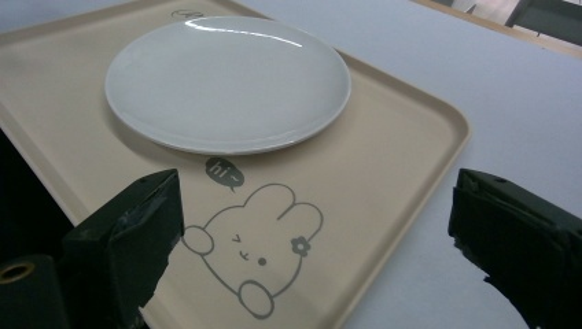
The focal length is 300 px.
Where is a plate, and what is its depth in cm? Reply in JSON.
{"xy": [227, 82], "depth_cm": 27.1}
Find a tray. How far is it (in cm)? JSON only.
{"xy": [398, 137], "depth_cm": 24.0}
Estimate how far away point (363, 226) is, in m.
0.184
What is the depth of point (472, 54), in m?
0.358
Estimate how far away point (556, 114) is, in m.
0.288
